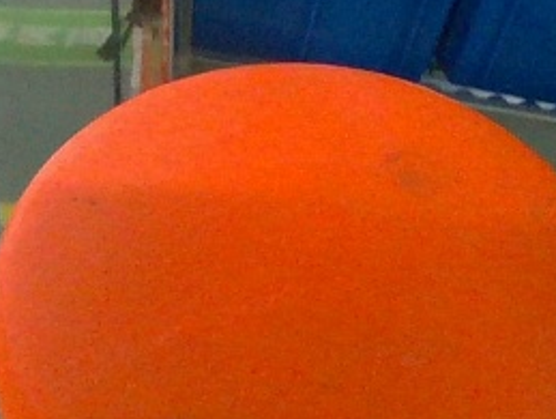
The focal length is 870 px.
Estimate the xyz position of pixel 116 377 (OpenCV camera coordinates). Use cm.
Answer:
(-1.1, 1.2, 6.0)

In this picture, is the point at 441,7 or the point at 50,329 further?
the point at 441,7

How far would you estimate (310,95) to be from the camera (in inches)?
2.78

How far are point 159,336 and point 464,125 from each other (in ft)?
0.10

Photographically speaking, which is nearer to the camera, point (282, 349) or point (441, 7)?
point (282, 349)

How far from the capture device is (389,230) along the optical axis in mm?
64

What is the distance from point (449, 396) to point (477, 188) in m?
0.02

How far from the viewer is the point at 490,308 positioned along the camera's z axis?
0.06 meters

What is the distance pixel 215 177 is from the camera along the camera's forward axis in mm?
65

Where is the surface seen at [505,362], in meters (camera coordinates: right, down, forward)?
(0.016, 0.011, 0.064)

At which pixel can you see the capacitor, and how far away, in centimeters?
[323, 336], 6.2 centimeters

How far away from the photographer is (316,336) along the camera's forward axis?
0.202 feet

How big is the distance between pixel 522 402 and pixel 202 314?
0.02 metres

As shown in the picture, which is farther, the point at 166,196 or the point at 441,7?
the point at 441,7

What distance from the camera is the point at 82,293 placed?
6.2 cm

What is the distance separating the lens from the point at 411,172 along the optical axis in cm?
6.6

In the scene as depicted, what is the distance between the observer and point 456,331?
0.208ft

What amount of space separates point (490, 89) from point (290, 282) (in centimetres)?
89.3
